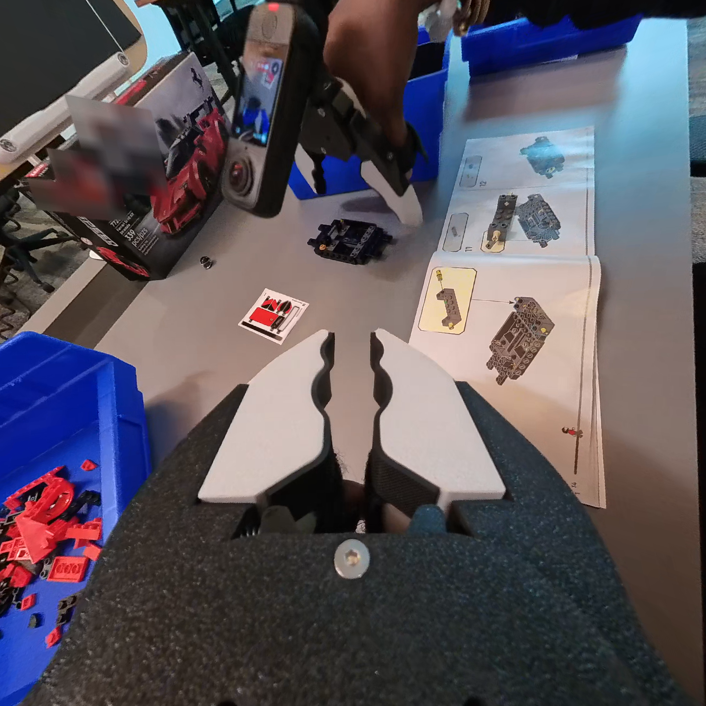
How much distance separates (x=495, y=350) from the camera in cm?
22.5

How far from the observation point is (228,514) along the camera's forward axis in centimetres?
6.0

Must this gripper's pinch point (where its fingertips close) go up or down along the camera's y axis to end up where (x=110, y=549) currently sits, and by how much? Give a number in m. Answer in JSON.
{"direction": "down", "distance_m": 0.045}

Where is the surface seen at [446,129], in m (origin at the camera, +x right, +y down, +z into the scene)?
(0.122, -0.291, 0.387)

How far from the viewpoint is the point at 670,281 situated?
0.713ft

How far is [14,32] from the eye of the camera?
1.069 ft

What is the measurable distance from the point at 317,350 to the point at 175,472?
5.8 centimetres

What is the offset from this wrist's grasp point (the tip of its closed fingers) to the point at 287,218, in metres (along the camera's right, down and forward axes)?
(-0.086, -0.170, 0.249)

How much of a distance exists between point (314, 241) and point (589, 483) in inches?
12.71

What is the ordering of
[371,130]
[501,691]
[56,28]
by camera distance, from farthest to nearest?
1. [56,28]
2. [371,130]
3. [501,691]

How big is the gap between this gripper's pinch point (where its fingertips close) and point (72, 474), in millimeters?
314

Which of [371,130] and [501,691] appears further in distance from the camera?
[371,130]

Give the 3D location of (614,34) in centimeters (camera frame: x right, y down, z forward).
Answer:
(31.1, -37.9, 35.2)

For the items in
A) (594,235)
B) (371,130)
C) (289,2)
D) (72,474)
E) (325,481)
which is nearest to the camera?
(325,481)

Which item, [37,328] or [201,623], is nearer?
[201,623]

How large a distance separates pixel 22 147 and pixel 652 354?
2.082 ft

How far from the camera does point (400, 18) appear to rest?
0.657 ft

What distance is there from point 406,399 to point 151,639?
0.070 meters

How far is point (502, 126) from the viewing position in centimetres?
35.7

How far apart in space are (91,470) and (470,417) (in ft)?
1.116

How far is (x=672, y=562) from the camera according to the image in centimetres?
15.1

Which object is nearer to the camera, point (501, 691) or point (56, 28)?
point (501, 691)

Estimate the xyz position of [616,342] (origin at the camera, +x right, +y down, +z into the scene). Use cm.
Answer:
(18.5, -0.7, 20.8)

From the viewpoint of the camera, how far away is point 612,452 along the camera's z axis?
0.586 ft

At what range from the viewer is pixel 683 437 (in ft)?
0.567

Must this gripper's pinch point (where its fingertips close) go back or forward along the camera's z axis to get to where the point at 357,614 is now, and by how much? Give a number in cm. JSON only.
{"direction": "back", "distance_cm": 10.1}

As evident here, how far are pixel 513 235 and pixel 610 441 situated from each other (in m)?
0.187
